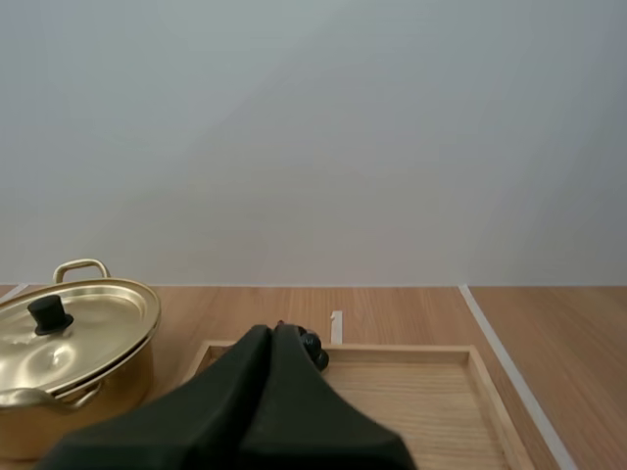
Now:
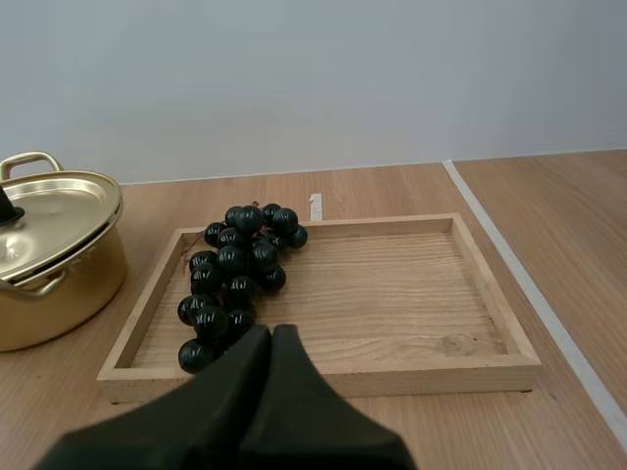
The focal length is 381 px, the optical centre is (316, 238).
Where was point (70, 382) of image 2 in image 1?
out of view
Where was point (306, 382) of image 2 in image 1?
on the gripper
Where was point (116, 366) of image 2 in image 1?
out of view
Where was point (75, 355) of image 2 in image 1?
out of view
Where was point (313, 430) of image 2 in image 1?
on the gripper
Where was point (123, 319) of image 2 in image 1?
out of view
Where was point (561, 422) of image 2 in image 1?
out of view
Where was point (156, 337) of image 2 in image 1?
out of view
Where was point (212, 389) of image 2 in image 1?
on the gripper
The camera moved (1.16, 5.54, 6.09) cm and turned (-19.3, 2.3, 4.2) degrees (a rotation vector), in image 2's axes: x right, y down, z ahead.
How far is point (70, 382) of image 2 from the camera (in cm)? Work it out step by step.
In image 1: out of view, so can't triangulate
Estimated depth ≈ 25.5 cm
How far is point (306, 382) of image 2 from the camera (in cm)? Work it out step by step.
In image 1: it moves with the camera, so can't triangulate
Estimated depth ≈ 8.0 cm
